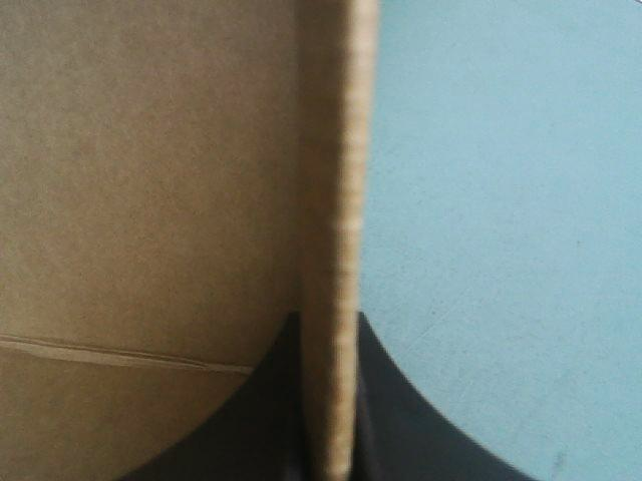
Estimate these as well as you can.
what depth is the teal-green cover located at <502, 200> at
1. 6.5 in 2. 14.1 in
2
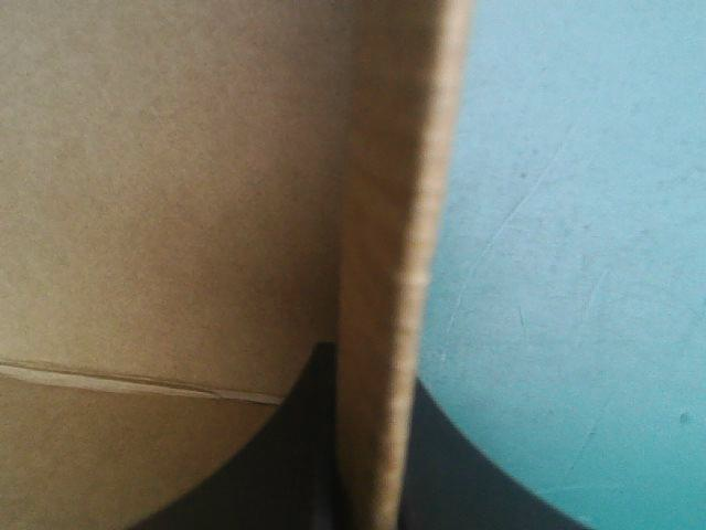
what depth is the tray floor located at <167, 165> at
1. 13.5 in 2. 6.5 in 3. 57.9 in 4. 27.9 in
2
